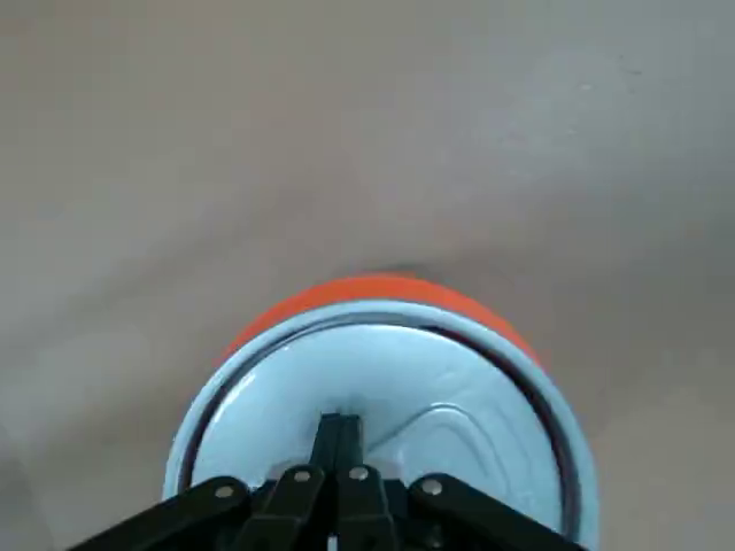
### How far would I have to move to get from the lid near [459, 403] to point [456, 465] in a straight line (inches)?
0.9

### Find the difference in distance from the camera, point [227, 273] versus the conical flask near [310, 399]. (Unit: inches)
Not visible.

